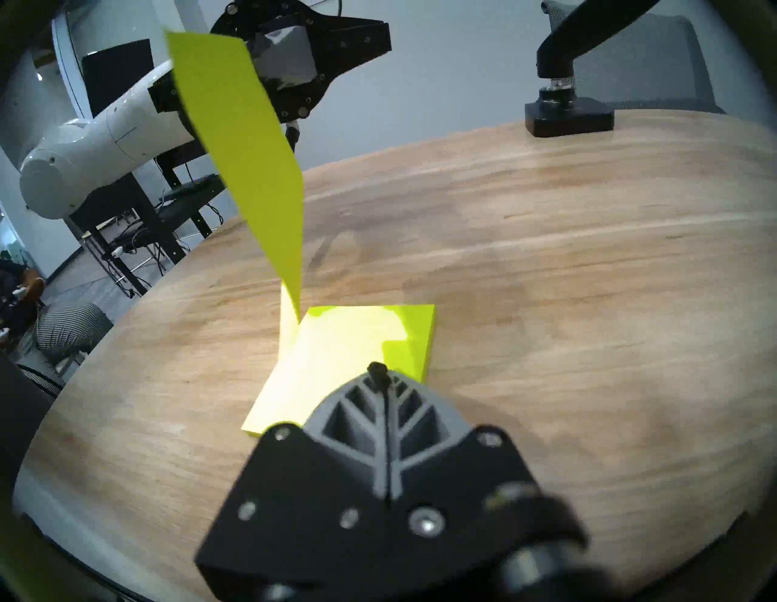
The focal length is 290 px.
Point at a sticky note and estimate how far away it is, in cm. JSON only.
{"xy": [338, 341], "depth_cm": 14.9}
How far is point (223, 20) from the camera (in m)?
0.13
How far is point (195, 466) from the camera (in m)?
0.12
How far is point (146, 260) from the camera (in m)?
2.46
